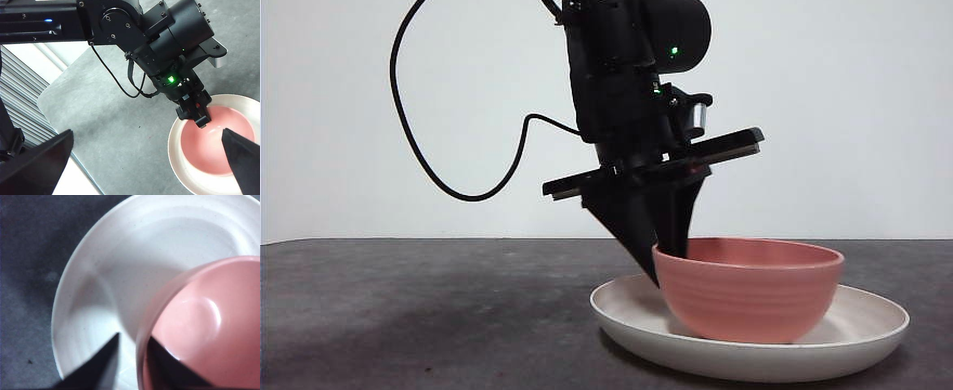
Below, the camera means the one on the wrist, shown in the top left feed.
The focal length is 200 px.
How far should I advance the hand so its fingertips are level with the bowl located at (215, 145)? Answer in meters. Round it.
Around 0.20 m.
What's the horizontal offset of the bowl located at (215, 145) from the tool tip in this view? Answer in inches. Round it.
Right: 5 in.
